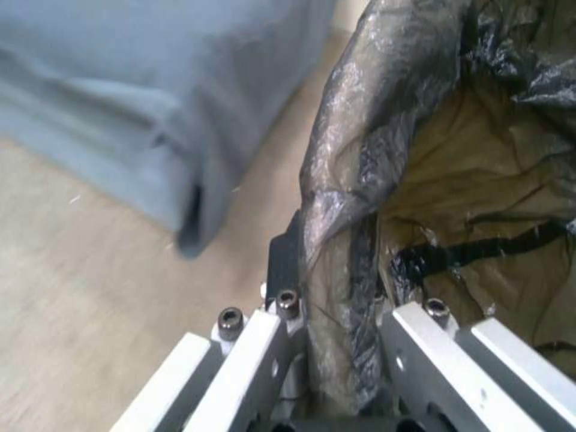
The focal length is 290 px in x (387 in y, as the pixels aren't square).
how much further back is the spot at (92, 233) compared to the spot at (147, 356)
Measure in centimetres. 9.8
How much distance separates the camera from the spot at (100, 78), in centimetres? 33.2
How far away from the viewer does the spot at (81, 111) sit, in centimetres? 38.0
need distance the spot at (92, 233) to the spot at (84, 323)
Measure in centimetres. 14.0
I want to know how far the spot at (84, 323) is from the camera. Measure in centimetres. 46.5
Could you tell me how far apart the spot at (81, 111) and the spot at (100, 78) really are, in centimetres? 7.5
